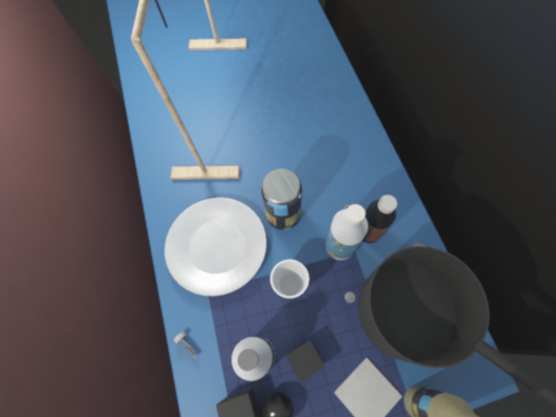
<question>In terms of distance to the camera, which is greater: the plate seen at (215, 247) or the jar seen at (282, 198)?</question>
<answer>The farther one is the plate.</answer>
<question>distance the plate seen at (215, 247) and the jar seen at (282, 198)
Roughly is fine.</question>
<answer>My estimate is 22cm.</answer>
<question>The spot at (215, 32): how much farther than the pot seen at (440, 319)? Roughly is fine.</question>
<answer>Around 26cm, I think.</answer>
<question>How far is the spot at (496, 126) away from the bottle seen at (379, 218)? Roughly is fine.</question>
<answer>I'd say 39cm.</answer>
<question>I want to know how far the pot seen at (440, 319) is from the spot at (437, 143). Roughly is fine.</question>
<answer>About 55cm, straight-line.</answer>
<question>The spot at (258, 267) and the spot at (437, 143): which one is nearer to the camera?</question>
<answer>The spot at (258, 267).</answer>
<question>Tell which is farther away: the spot at (393, 332) or the spot at (496, 126).</question>
<answer>It would be the spot at (496, 126).</answer>
